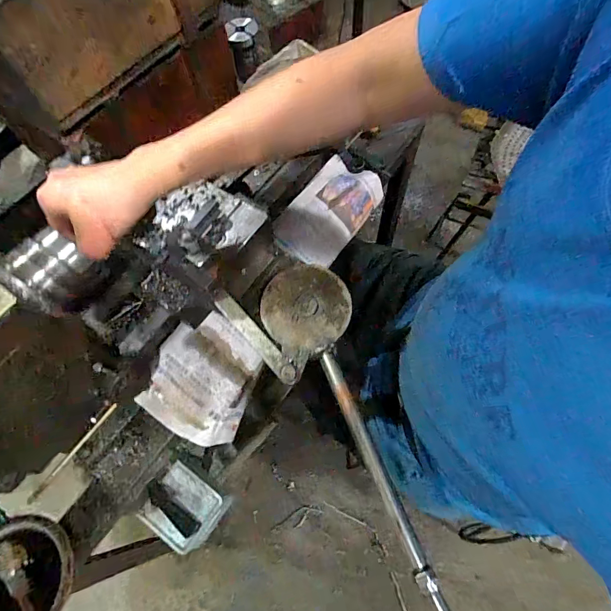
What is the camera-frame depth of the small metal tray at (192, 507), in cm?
54.4
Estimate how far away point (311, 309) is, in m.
0.417
